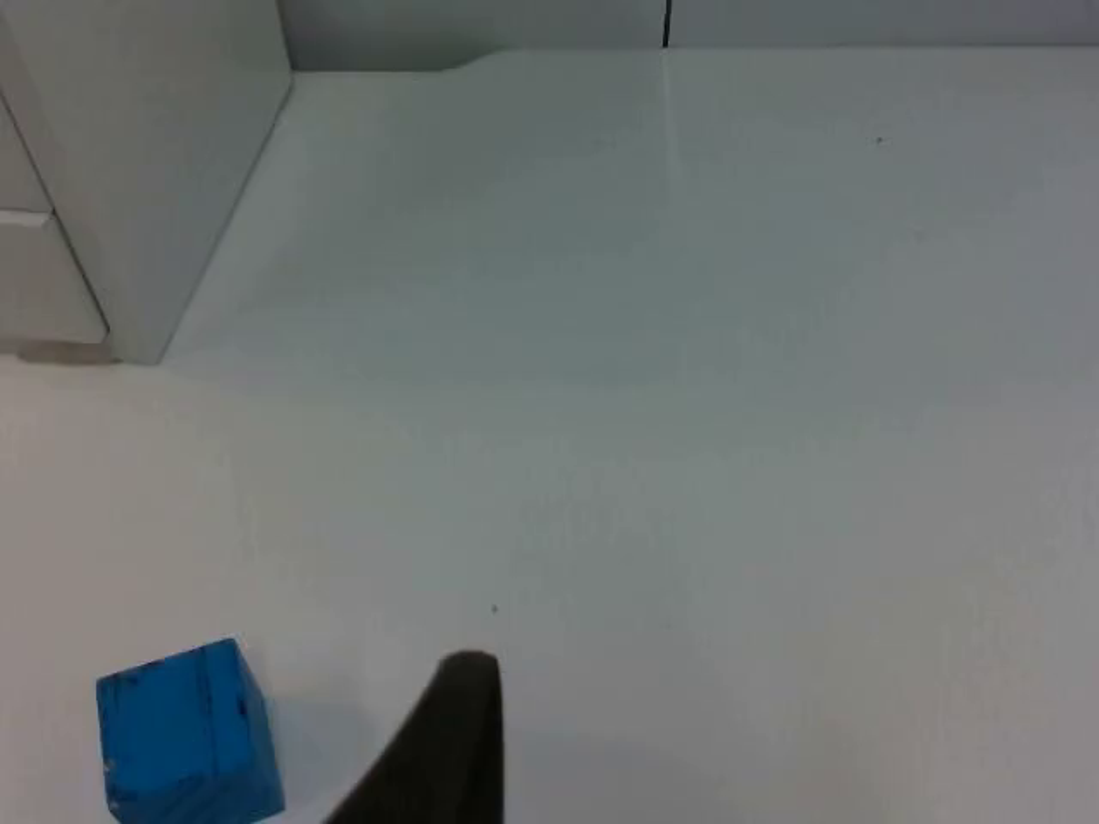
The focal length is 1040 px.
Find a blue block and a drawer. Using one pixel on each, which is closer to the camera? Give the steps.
Blue block: pixel (184, 737), depth ≈ 35.8 cm
Drawer: pixel (47, 304), depth ≈ 49.7 cm
Depths: 35.8 < 49.7
Closer to the camera: blue block
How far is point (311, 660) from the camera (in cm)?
42.8
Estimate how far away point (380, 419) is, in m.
0.510
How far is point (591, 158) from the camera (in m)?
0.645
